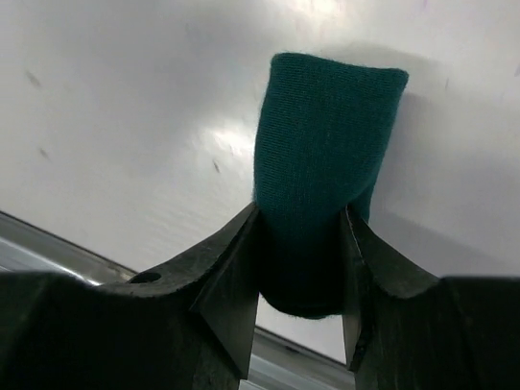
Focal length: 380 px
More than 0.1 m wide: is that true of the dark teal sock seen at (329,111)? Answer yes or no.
No.
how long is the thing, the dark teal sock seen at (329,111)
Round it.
0.09 m.
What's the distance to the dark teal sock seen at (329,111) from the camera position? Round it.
0.13 m.
